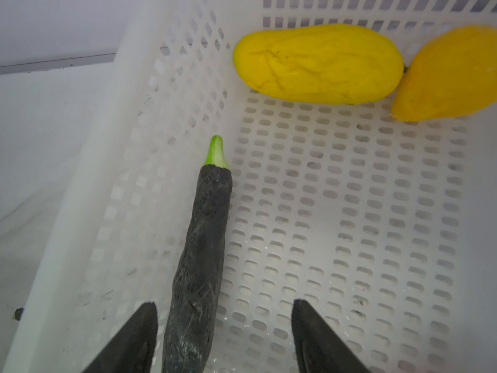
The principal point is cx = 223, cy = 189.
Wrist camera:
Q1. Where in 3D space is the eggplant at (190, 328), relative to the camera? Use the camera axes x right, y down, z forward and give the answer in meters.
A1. (-0.021, 0.086, 0.143)

